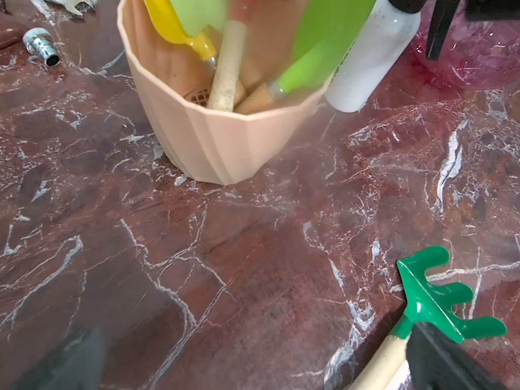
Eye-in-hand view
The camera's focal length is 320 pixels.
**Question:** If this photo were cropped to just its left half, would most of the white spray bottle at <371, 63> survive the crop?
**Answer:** no

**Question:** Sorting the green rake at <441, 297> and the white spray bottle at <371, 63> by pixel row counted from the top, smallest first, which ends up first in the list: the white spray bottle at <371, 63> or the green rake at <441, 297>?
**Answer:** the white spray bottle

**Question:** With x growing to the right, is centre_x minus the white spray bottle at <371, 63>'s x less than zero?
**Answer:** yes

